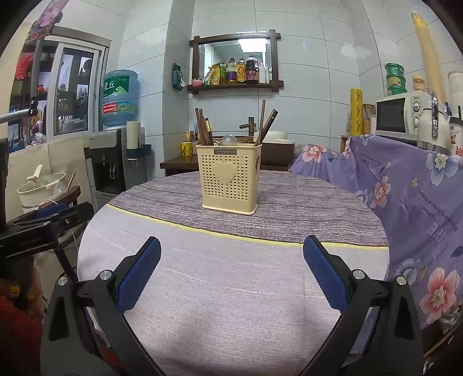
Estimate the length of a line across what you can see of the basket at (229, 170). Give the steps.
Actual size: about 13.6 cm
Edge pixels: (200, 179), (257, 179)
Apparent size = 257 - 200 = 57 px
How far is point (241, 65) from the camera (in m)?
1.129
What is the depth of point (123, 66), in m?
0.980
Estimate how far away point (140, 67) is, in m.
0.963
